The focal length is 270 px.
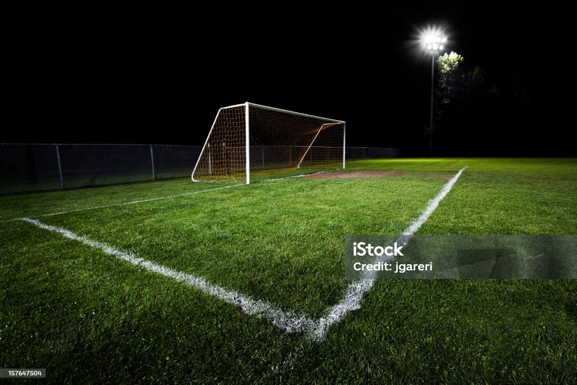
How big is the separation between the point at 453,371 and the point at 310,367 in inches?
26.6

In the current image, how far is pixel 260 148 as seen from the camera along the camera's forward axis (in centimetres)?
1952

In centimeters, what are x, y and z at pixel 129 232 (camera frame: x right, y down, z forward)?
(-203, 51, 348)

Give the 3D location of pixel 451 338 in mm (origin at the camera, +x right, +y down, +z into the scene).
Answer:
(902, 805, 1511)

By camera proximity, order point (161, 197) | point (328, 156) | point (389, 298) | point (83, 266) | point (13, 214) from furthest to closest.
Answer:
point (328, 156) > point (161, 197) > point (13, 214) > point (83, 266) > point (389, 298)

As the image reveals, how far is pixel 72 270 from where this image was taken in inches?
95.7

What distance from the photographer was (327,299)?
1.92 meters

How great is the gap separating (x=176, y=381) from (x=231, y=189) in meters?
6.26

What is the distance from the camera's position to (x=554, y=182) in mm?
7637

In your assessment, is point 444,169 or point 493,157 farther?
point 493,157

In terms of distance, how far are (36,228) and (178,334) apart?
3.56 metres

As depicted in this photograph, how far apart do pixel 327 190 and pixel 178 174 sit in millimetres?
9093

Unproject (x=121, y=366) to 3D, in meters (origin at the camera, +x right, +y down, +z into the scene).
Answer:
(-0.84, 0.88, 1.38)

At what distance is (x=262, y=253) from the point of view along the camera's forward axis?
271cm

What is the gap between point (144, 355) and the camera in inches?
57.1

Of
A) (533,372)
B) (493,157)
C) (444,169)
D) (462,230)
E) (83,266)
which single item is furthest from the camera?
(493,157)

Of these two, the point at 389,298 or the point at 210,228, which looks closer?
the point at 389,298

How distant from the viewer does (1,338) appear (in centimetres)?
158

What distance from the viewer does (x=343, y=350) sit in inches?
56.9

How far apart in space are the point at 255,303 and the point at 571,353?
5.66 feet

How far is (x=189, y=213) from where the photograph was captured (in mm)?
4504

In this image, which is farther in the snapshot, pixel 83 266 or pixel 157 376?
pixel 83 266

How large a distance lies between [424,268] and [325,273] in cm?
87
